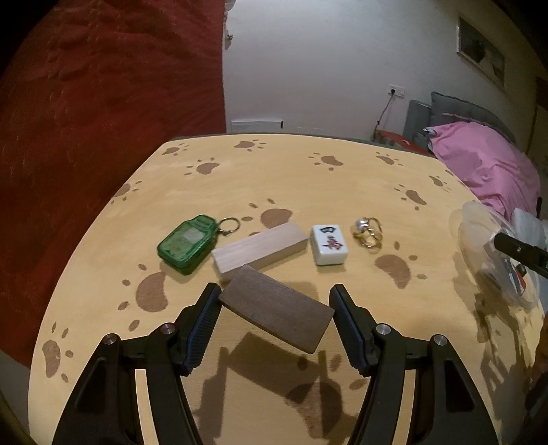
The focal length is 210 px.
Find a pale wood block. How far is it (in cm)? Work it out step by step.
Position in the image: (273, 244)
Opposite edges: (216, 266), (305, 233)
Apparent size = √((305 - 216)² + (266 - 233)²) = 95 px
True size ≈ 9.0 cm
Distance from the camera = focal length × true size / apparent size = 210 × 9.0 / 95 = 19.9 cm
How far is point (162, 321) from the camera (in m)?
0.15
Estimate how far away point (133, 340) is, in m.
0.07
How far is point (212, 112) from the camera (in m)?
1.00
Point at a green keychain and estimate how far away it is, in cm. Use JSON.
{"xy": [185, 248], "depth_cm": 18.4}
